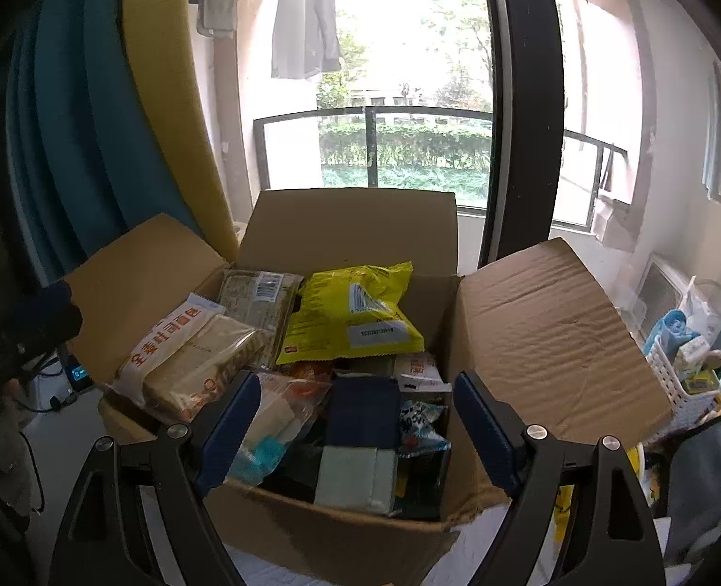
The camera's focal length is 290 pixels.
Please report how much more distance separates the camera from pixel (454, 260) than from the white toast bread pack at pixel (192, 356). No need to be exact.

11 centimeters

The white toast bread pack at pixel (192, 356) from the yellow bag at pixel (355, 315), distance? No need to be exact.

13 centimeters

At what distance from the camera does the open cardboard box at pixel (324, 535) appear? No need to be exact.

11 centimeters

